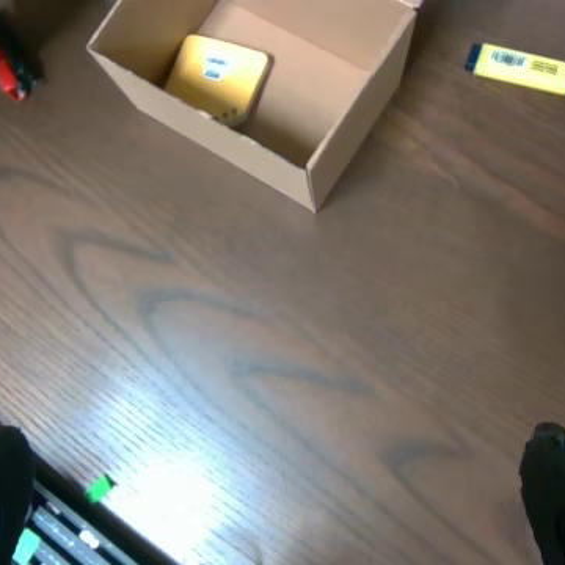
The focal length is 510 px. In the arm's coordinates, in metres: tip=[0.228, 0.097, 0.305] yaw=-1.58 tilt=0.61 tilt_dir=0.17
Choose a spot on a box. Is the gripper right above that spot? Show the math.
Box: at (335, 41)
Going straight down, the gripper lands at: (322, 393)
Offset right in the image ≈ 0.015 m
Offset up in the image ≈ 0.286 m
Image right, in the arm's axes = (cos(yaw), sin(yaw)) = (cos(-1.58), sin(-1.58)) = (-0.009, -1.000)
Image up, in the arm's axes = (-sin(yaw), cos(yaw)) = (1.000, -0.009)
Move = offset right * image right + offset up * image up = 0.015 * (-0.009, -1.000) + 0.286 * (1.000, -0.009) = (0.286, -0.018) m
Target = tip + move = (0.228, 0.097) + (0.286, -0.018) = (0.514, 0.079) m
Distance to move = sqrt(0.286^2 + (-0.018)^2) = 0.287 m
Lined up (within 0.02 m)? 0.287 >= 0.02, so no
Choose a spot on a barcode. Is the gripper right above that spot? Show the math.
Barcode: at (503, 57)
Going straight down, the gripper lands at: (322, 393)
Offset right in the image ≈ 0.151 m
Offset up in the image ≈ 0.267 m
Image right, in the arm's axes = (cos(yaw), sin(yaw)) = (cos(-1.58), sin(-1.58)) = (-0.009, -1.000)
Image up, in the arm's axes = (-sin(yaw), cos(yaw)) = (1.000, -0.009)
Move = offset right * image right + offset up * image up = 0.151 * (-0.009, -1.000) + 0.267 * (1.000, -0.009) = (0.266, -0.153) m
Target = tip + move = (0.228, 0.097) + (0.266, -0.153) = (0.494, -0.056) m
Distance to move = sqrt(0.266^2 + (-0.153)^2) = 0.307 m
Lined up (within 0.02 m)? 0.307 >= 0.02, so no
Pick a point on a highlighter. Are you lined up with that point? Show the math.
Highlighter: at (542, 72)
Going straight down, the gripper lands at: (322, 393)
Offset right in the image ≈ 0.180 m
Offset up in the image ≈ 0.252 m
Image right, in the arm's axes = (cos(yaw), sin(yaw)) = (cos(-1.58), sin(-1.58)) = (-0.009, -1.000)
Image up, in the arm's axes = (-sin(yaw), cos(yaw)) = (1.000, -0.009)
Move = offset right * image right + offset up * image up = 0.180 * (-0.009, -1.000) + 0.252 * (1.000, -0.009) = (0.250, -0.182) m
Target = tip + move = (0.228, 0.097) + (0.250, -0.182) = (0.478, -0.085) m
Distance to move = sqrt(0.250^2 + (-0.182)^2) = 0.309 m
Lined up (within 0.02 m)? 0.309 >= 0.02, so no
